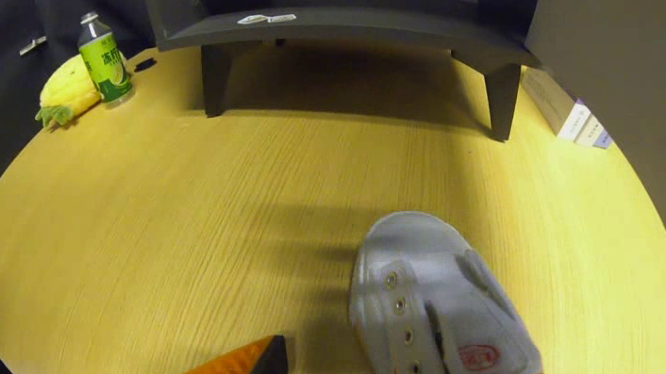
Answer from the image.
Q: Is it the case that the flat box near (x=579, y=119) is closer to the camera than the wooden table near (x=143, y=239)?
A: no
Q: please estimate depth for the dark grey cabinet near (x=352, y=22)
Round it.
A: 9 inches
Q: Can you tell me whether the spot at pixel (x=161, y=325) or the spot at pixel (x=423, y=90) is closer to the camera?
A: the spot at pixel (x=161, y=325)
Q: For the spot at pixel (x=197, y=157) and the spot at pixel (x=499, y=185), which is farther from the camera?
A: the spot at pixel (x=197, y=157)
